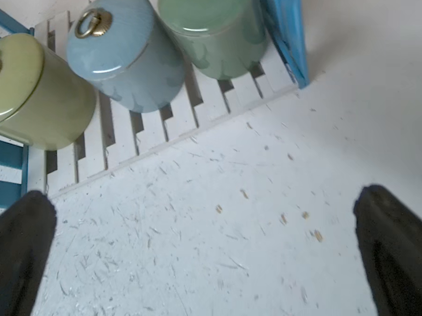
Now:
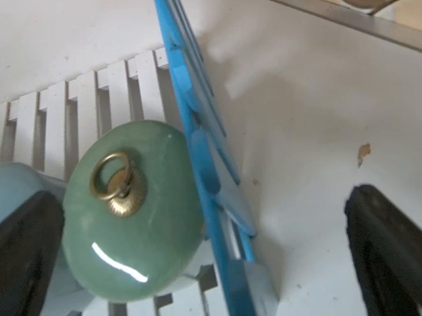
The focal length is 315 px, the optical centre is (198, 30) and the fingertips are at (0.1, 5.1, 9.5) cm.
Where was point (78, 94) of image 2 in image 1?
out of view
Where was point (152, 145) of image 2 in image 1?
out of view
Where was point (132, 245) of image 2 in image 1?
[208, 1]
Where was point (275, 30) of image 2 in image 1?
out of view
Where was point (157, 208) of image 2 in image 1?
out of view
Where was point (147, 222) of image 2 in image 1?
out of view
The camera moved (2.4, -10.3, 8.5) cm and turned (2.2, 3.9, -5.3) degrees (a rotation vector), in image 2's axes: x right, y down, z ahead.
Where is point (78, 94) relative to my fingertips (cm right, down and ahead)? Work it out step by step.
Match in image 1: out of view, so can't triangulate
Depth ≈ 32.6 cm
Right of the camera ≈ -12.5 cm
Down from the camera ≈ 6.2 cm
Offset = (right, down, depth) - fingertips = (-12.5, 6.2, 32.6) - (0.1, 5.1, 9.5) = (-12.6, 1.1, 23.1) cm
Between the fingers? no
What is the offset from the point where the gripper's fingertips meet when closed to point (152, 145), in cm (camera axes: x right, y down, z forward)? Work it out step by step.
Match in image 1: out of view, so can't triangulate
Depth ≈ 17.3 cm
Right of the camera ≈ -2.5 cm
Down from the camera ≈ 6.0 cm
Offset = (right, down, depth) - fingertips = (-2.5, 6.0, 17.3) - (0.1, 5.1, 9.5) = (-2.6, 0.9, 7.8) cm
Between the fingers? no
